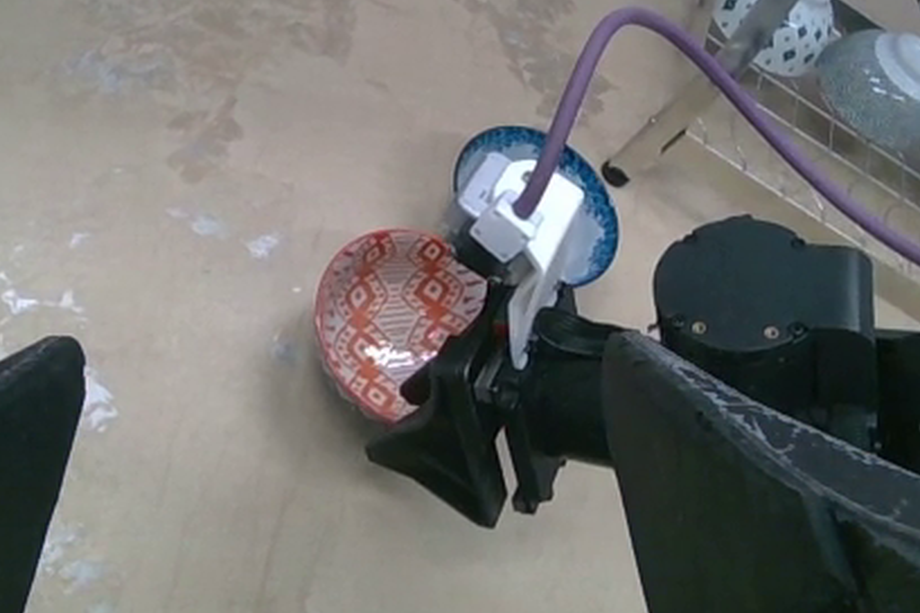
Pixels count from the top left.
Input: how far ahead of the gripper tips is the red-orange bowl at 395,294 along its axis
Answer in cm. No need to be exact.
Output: Approximately 24 cm.
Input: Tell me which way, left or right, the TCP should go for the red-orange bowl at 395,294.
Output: Going by the photo, right.
